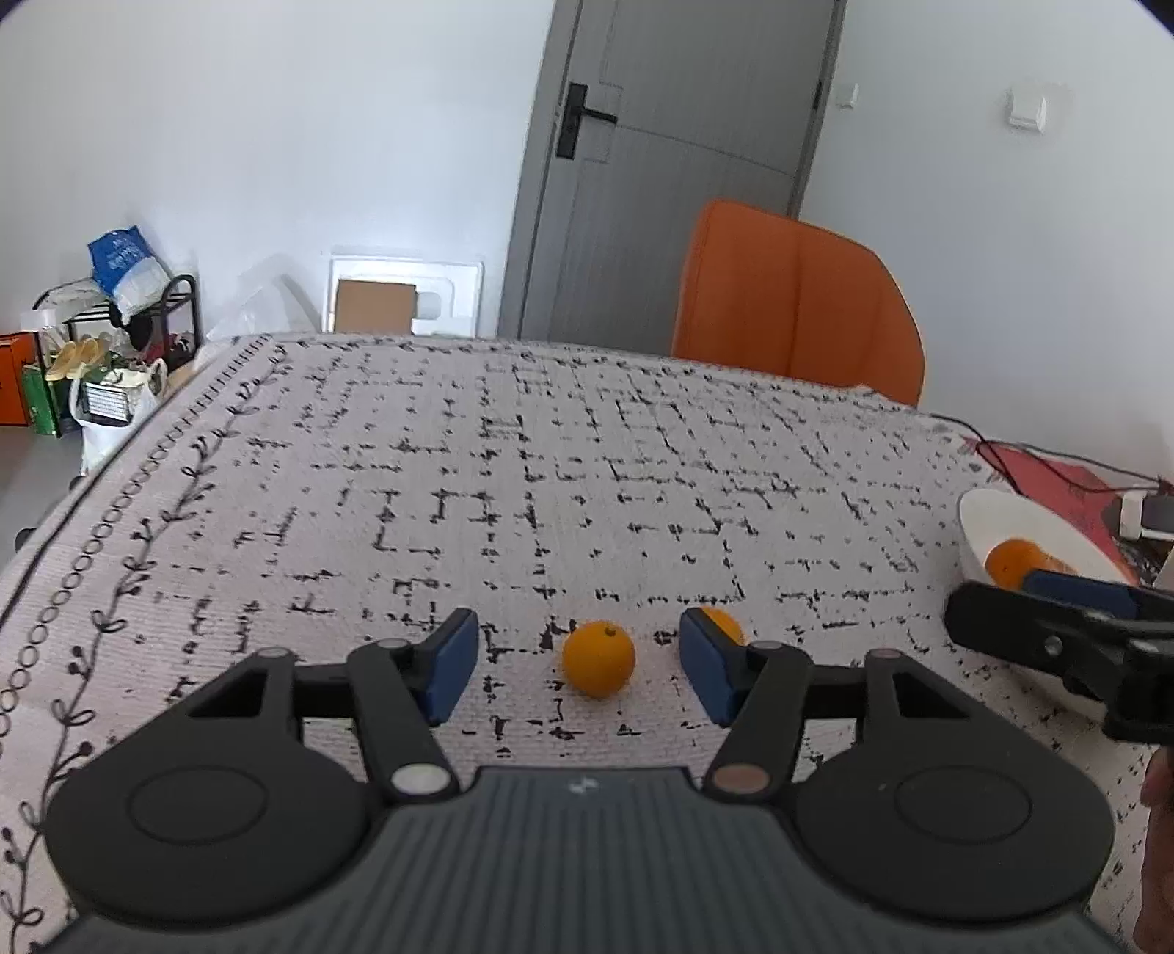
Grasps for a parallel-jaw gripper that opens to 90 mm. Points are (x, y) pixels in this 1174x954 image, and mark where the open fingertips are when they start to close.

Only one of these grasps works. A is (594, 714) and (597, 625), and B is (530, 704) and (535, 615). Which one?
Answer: A

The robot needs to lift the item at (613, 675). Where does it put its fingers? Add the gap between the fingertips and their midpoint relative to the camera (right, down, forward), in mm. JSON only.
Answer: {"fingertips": [[540, 655], [651, 677]], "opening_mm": 38, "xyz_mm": [5, 59, 177]}

